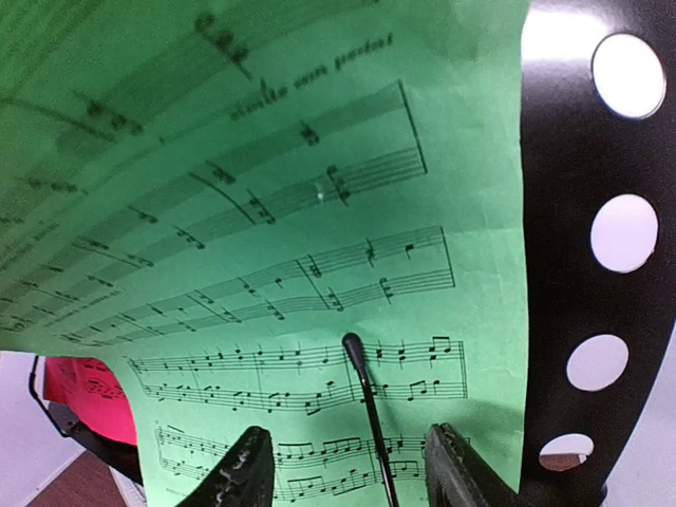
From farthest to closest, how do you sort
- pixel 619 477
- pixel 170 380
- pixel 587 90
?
1. pixel 170 380
2. pixel 619 477
3. pixel 587 90

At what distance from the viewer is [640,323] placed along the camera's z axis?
0.273 feet

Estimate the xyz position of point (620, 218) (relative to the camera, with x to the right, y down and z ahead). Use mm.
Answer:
(77, -9, 78)

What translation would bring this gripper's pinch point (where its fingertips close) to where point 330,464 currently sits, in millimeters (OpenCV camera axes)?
(-7, 30, 34)

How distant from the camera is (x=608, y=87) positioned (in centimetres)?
6.9

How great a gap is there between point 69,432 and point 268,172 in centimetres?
27.4

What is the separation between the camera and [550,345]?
96 mm

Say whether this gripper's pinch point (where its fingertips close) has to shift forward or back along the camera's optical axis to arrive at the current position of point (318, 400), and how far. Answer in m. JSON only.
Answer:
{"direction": "forward", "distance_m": 0.034}

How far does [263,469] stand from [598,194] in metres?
0.116

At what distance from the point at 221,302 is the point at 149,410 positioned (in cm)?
10.3

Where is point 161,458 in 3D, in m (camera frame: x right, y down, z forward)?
(-0.100, 0.115, 0.158)

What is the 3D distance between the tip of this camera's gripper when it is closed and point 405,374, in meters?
0.033

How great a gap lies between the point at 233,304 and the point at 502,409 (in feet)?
0.328

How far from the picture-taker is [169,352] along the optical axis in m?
0.147

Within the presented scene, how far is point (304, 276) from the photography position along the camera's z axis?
0.108 m

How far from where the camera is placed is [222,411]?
0.143 meters

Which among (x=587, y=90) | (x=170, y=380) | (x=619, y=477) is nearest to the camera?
(x=587, y=90)

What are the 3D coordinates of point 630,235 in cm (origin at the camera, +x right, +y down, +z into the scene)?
(8.1, -0.4, 7.8)

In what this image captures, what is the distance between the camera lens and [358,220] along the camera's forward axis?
0.094 meters

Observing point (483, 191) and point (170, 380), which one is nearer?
point (483, 191)

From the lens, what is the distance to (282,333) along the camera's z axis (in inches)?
5.02

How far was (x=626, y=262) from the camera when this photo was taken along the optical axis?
81 mm

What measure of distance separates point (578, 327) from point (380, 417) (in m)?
0.075

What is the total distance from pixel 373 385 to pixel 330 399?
0.018 m

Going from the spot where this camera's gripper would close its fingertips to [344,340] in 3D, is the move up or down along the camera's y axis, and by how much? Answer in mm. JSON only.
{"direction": "up", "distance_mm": 25}

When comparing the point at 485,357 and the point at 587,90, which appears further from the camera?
the point at 485,357
